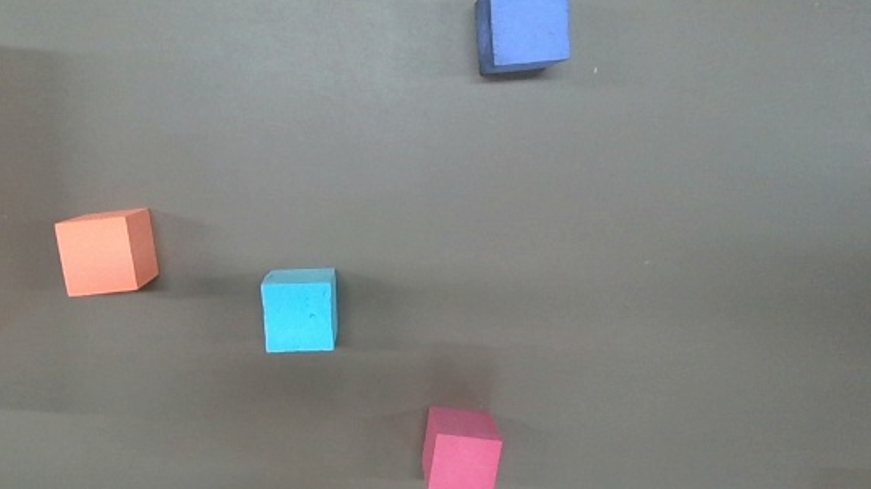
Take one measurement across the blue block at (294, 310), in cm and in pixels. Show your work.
Real size ≈ 6.0 cm
Endpoints: (263, 311), (337, 309)
Size in the image = sqrt((337 - 263)^2 + (311 - 309)^2) = 74 px
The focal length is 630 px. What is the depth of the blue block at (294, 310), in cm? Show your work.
Distance = focal length * real size / size in the image = 630 * 6.0 / 74 = 51.1 cm
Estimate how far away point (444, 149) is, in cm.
55.7
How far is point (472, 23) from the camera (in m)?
0.535
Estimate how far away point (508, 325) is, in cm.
59.1
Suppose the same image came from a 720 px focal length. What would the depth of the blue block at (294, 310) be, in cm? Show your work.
Distance = focal length * real size / size in the image = 720 * 6.0 / 74 = 58.4 cm
